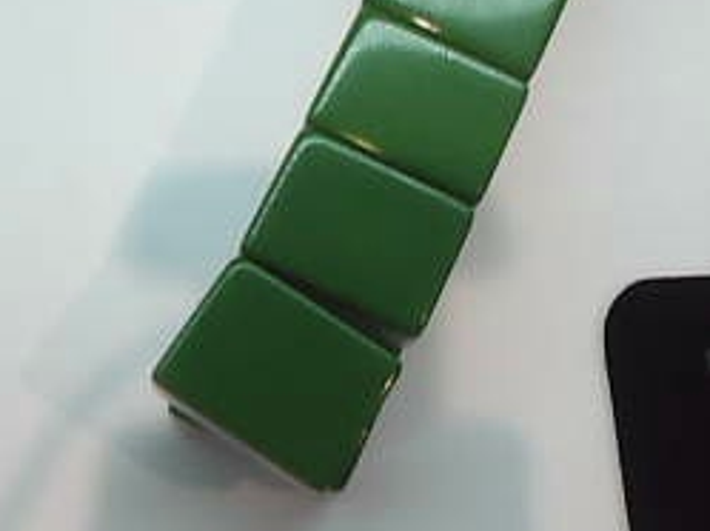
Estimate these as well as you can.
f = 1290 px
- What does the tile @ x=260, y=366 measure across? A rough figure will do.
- About 4 centimetres, judging by the image.
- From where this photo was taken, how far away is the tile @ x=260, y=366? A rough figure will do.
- Around 27 centimetres.
